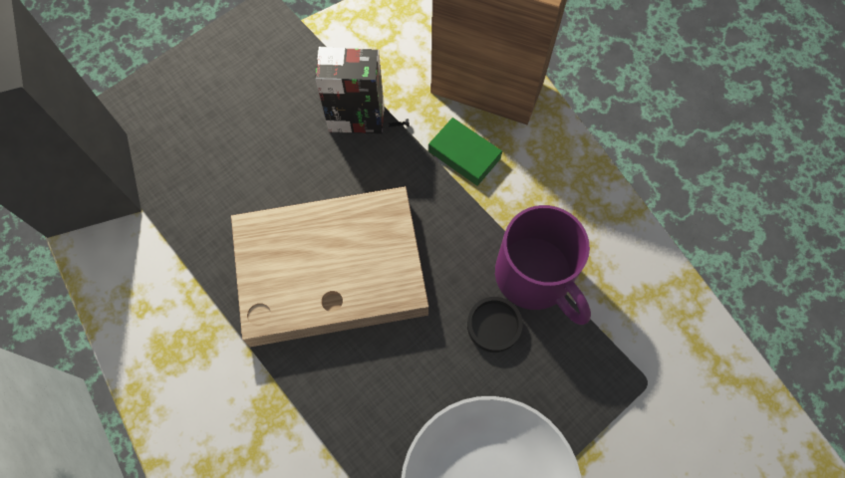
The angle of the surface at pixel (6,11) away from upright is 89°.
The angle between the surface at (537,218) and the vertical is 0°.
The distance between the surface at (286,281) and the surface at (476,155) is 24.4cm.
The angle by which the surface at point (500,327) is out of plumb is 90°.
